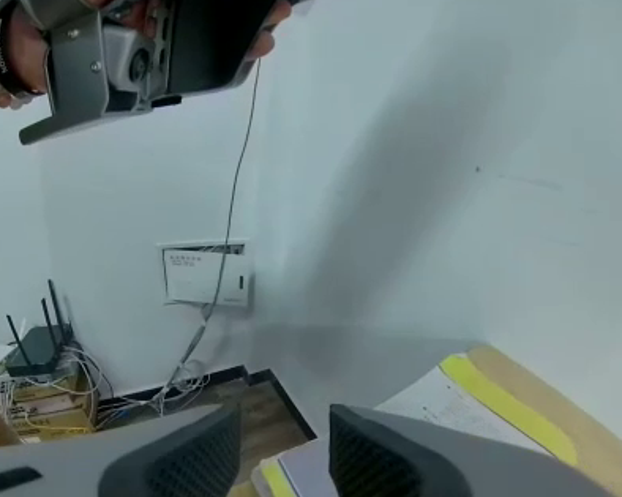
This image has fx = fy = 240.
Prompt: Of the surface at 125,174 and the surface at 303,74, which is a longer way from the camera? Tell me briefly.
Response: It would be the surface at 303,74.

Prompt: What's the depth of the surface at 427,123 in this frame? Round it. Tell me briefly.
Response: Estimated at 42 cm.

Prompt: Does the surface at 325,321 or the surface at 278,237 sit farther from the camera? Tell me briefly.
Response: I think the surface at 278,237.

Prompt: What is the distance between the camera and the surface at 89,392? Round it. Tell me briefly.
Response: Looks like 51 cm.

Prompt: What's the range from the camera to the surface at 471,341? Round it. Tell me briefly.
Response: I'd say 36 cm.

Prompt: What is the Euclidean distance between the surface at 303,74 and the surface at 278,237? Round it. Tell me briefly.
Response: It comes to 55 cm.

